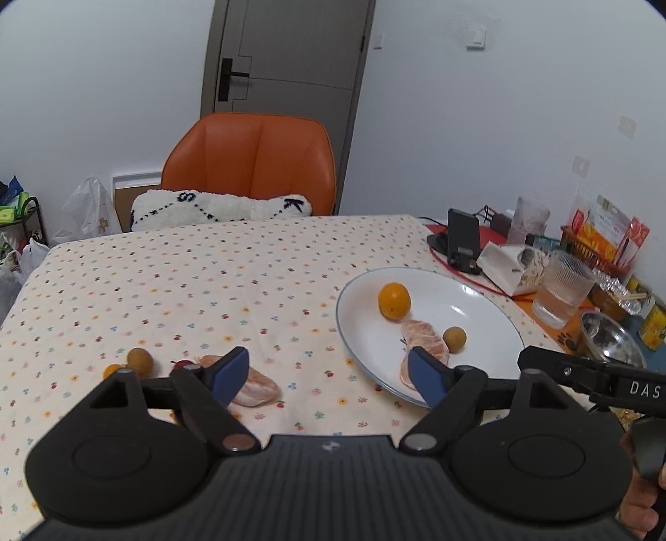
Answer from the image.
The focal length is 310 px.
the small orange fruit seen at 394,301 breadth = 3.5 cm
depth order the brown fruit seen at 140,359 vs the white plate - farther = the white plate
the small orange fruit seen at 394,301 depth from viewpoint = 32.0 cm
